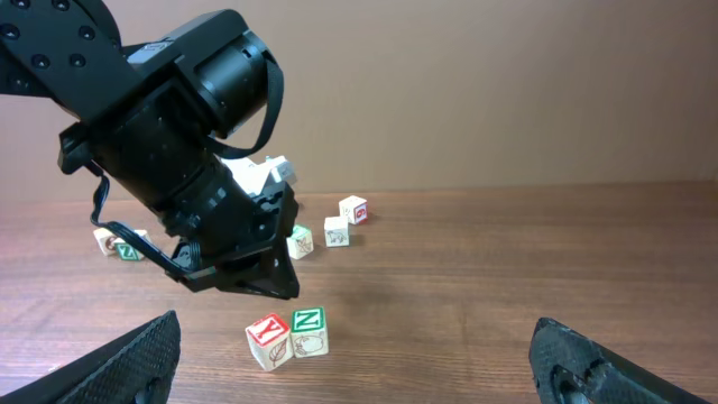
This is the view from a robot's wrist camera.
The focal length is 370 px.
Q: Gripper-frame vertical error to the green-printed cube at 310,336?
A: 16.8cm down
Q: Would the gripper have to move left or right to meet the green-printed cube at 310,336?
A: left
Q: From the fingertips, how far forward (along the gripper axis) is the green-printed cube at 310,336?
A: 16.9cm
